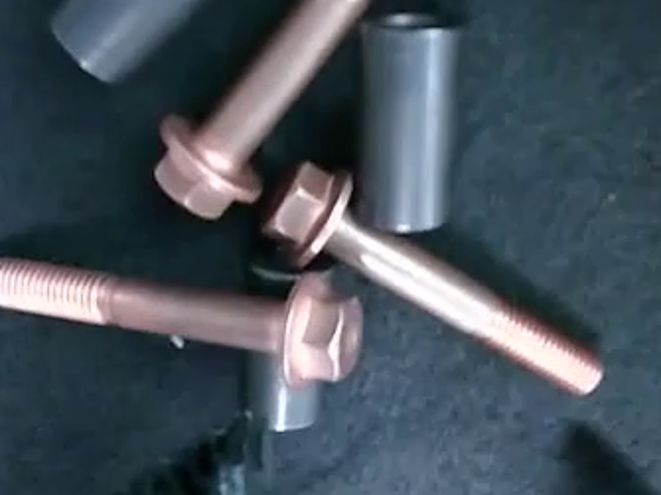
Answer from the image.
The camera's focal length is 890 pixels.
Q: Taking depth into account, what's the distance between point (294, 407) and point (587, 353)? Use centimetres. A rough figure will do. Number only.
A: 6
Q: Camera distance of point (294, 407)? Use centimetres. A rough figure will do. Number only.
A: 17
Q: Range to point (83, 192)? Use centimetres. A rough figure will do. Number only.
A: 17
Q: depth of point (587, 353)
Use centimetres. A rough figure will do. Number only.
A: 18
